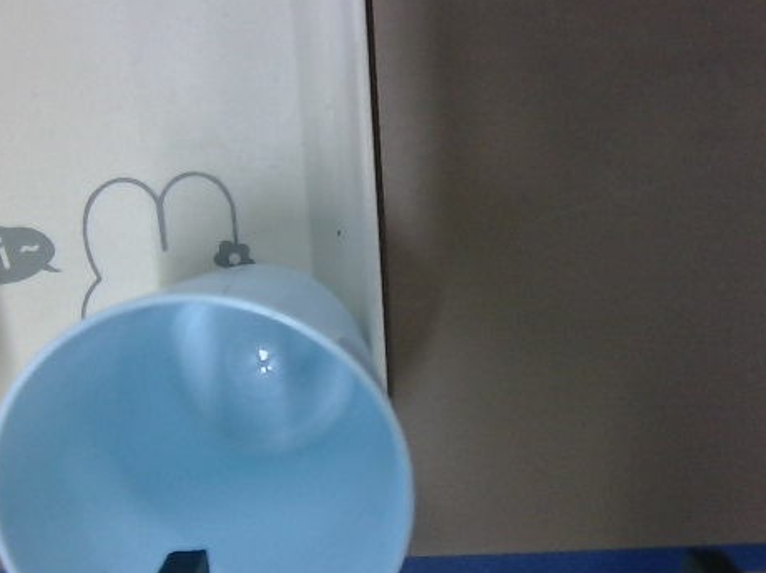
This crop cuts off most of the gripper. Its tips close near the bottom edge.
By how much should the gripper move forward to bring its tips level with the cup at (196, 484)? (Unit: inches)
1.4 inches
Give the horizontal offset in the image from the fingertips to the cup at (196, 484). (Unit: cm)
6.2 centimeters to the left
